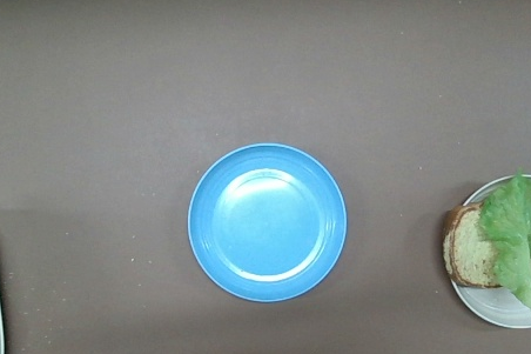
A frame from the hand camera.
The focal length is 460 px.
Hey, how wide's the blue plate (cm)?
Answer:
roughly 19.9 centimeters
